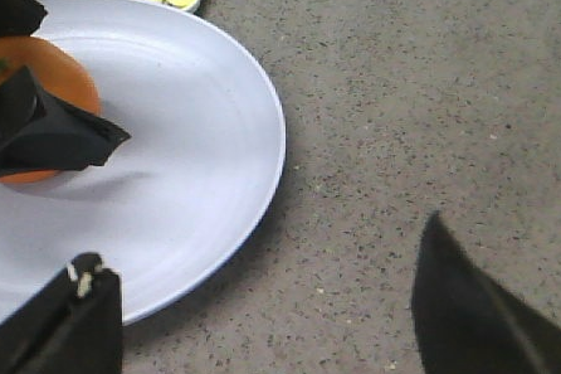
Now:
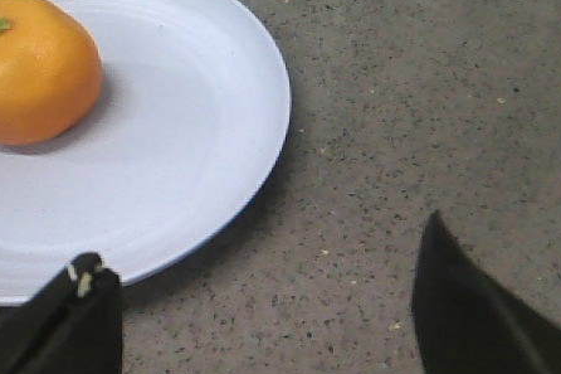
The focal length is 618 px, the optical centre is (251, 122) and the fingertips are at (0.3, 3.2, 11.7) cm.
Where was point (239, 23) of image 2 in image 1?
[235, 60]
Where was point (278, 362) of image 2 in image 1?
out of view
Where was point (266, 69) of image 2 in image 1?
[261, 106]
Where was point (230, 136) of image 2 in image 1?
[227, 173]
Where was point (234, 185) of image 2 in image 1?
[230, 223]
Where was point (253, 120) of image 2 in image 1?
[249, 157]
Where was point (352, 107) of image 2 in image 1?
[347, 144]
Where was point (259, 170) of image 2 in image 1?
[255, 208]
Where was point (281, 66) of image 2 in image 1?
[276, 102]
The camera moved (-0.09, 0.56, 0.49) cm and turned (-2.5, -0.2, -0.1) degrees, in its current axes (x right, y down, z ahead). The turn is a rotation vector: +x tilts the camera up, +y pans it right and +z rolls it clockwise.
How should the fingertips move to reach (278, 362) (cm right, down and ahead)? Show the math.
In image 1: out of view, so can't triangulate
Depth ~ 25.2 cm
Right of the camera = (x - centre x) * depth / focal length = (278 - 251) * 25.2 / 618 = 1.1 cm
Down from the camera = (y - centre y) * depth / focal length = (362 - 122) * 25.2 / 618 = 9.8 cm
From the fingertips = (right, down, depth) - fingertips = (1.1, 9.8, 25.2) - (0.3, 3.2, 11.7) = (0.8, 6.6, 13.5) cm
Between the fingers? no
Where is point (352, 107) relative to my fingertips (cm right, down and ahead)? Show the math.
In image 1: (347, 144)
Lens distortion: small
With the camera's turn undone = (347, 144) rotated by (2.5, 0.2, 0.1) degrees = (349, 117)
Parallax in y = 117 - 107 = 10 px
Pixels from centre = 117 - 122 = -5 px
Depth = (focal length * move down - pixels from centre * move ahead) / parallax = (618 * 0.56 - (-5) * 0.49) / 10 = (346.08 - (-2.45)) / 10 = 348.53 / 10 = 34.9 cm
Right of the camera = (x - centre x) * depth / focal length = (352 - 251) * 34.9 / 618 = 5.7 cm
Down from the camera = (y - centre y) * depth / focal length = (107 - 122) * 34.9 / 618 = -0.8 cm
From the fingertips = (right, down, depth) - fingertips = (5.7, -0.8, 34.9) - (0.3, 3.2, 11.7) = (5.4, -4.0, 23.2) cm
Between the fingers? no
